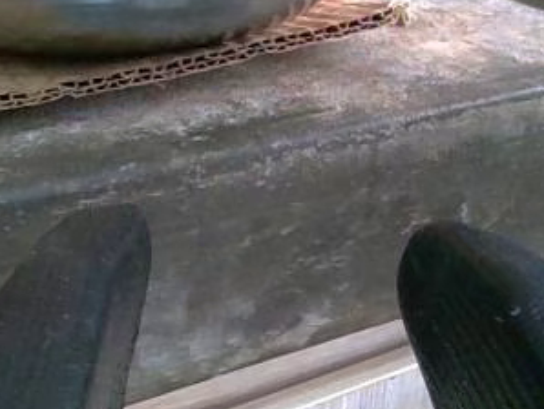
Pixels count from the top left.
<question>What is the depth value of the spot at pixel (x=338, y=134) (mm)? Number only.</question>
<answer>199</answer>
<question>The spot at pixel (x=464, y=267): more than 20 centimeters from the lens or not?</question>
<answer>Nope.</answer>
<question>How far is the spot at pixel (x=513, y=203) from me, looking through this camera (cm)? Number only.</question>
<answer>24.2</answer>
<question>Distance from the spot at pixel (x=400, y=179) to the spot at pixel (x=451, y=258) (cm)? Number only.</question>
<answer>12.6</answer>
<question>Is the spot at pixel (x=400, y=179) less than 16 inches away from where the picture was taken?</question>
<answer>Yep.</answer>
